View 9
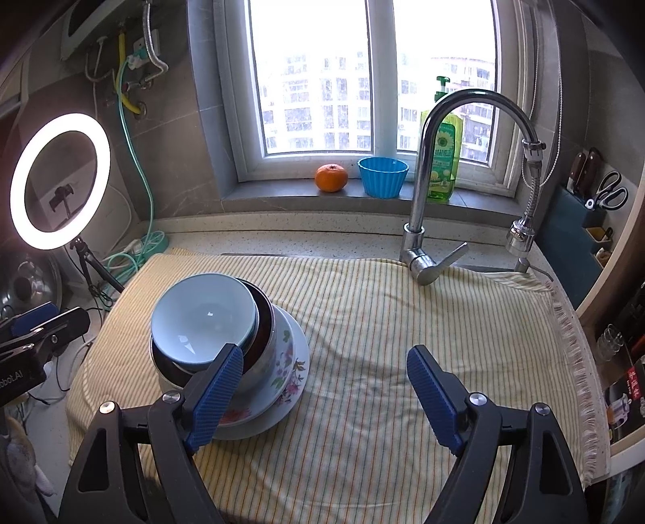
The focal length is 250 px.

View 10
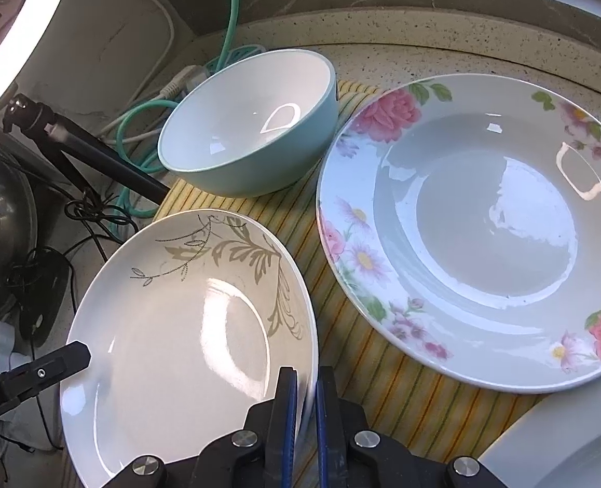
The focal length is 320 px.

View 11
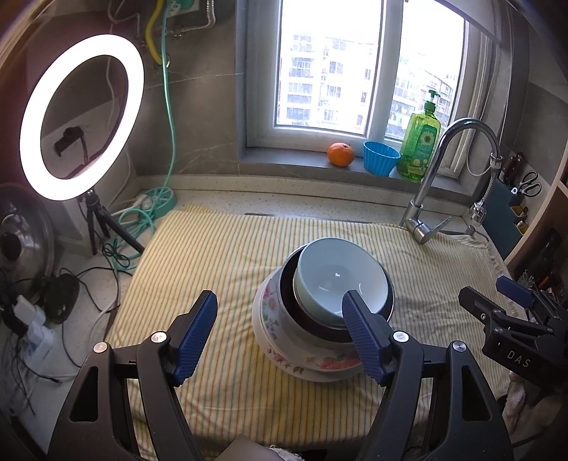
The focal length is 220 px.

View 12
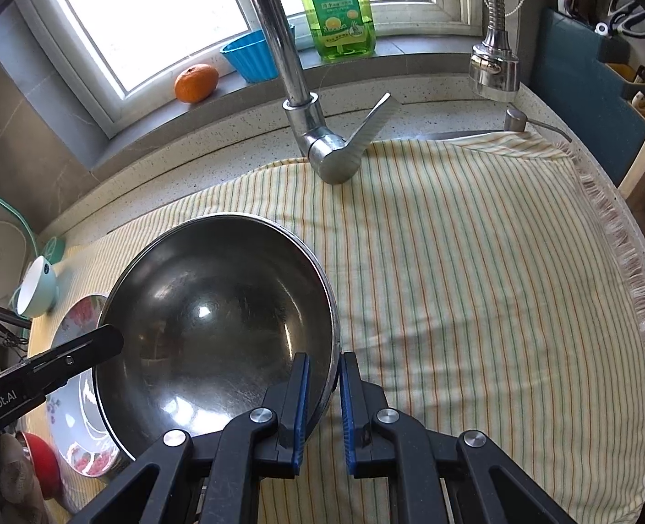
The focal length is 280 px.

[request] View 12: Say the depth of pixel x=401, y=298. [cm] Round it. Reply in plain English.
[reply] The camera's distance to pixel x=401, y=298 comes out to 20 cm.
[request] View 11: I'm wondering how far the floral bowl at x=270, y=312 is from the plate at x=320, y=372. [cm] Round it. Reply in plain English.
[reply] The distance of the plate at x=320, y=372 from the floral bowl at x=270, y=312 is about 10 cm.
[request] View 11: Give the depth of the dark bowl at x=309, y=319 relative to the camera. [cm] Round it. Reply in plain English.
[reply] The dark bowl at x=309, y=319 lies at roughly 21 cm from the camera.
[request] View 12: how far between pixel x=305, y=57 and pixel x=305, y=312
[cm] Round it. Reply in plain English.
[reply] The 3D distance between pixel x=305, y=57 and pixel x=305, y=312 comes to 42 cm.
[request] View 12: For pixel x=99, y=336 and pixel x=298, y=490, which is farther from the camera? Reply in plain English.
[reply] Of pixel x=99, y=336 and pixel x=298, y=490, the more remote from the camera is pixel x=298, y=490.
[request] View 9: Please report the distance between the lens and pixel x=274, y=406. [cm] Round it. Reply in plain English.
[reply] In camera coordinates, pixel x=274, y=406 has a depth of 24 cm.
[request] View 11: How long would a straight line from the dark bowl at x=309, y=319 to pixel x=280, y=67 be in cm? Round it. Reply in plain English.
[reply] Taking depth into account, the dark bowl at x=309, y=319 and pixel x=280, y=67 are 63 cm apart.
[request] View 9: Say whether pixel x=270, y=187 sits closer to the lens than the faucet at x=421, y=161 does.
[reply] no
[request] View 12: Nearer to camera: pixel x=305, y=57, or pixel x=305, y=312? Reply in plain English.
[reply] Comparing pixel x=305, y=57 and pixel x=305, y=312, the smaller distance from the camera belongs to pixel x=305, y=312.
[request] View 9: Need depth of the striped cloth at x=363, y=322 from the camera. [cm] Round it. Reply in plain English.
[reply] The camera's distance to the striped cloth at x=363, y=322 comes out to 35 cm.
